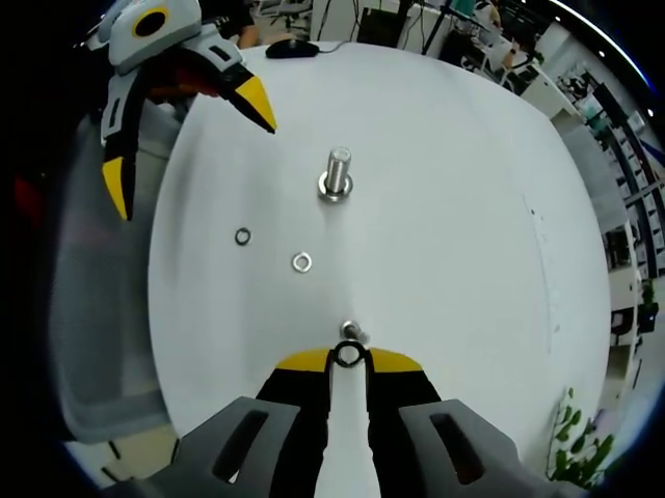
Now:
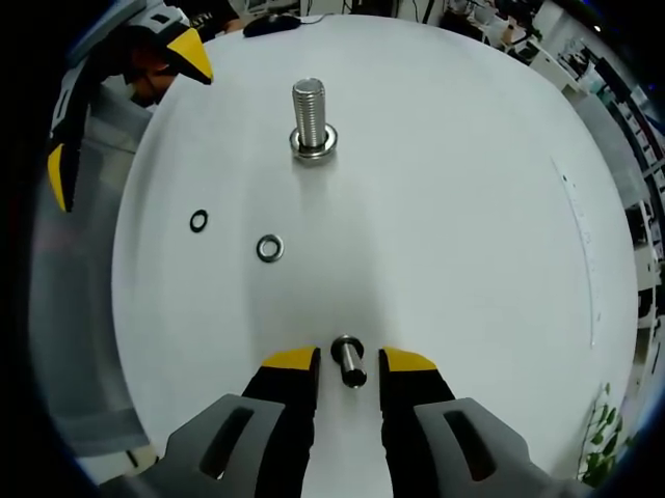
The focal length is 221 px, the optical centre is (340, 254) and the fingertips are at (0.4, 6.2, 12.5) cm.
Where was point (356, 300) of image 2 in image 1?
[364, 308]
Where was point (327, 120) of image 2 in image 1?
[348, 173]
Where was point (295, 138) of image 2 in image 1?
[321, 180]
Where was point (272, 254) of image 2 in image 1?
[303, 267]
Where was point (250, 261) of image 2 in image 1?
[286, 272]
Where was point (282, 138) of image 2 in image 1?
[308, 175]
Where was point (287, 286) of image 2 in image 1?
[314, 294]
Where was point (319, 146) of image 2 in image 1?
[340, 192]
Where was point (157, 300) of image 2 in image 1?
[201, 297]
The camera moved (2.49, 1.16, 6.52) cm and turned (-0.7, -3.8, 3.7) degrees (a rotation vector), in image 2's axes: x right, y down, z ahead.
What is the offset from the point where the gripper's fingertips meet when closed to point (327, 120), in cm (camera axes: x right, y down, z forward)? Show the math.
In image 1: (348, 173)
Lens distortion: too large to triangulate
Depth by eye ≈ 17.1 cm
Right of the camera ≈ -1.1 cm
Down from the camera ≈ -11.9 cm
Offset = (right, down, depth) - fingertips = (-1.1, -11.9, 17.1) - (0.4, 6.2, 12.5) = (-1.5, -18.1, 4.6) cm
If I closed now, would that point be between the fingertips? no
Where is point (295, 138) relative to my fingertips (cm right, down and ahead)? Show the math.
In image 1: (321, 180)
Lens distortion: too large to triangulate
Depth by eye ≈ 14.6 cm
Right of the camera ≈ -3.3 cm
Down from the camera ≈ -8.6 cm
Offset = (right, down, depth) - fingertips = (-3.3, -8.6, 14.6) - (0.4, 6.2, 12.5) = (-3.7, -14.8, 2.1) cm
If I closed now, would that point be between the fingertips? no
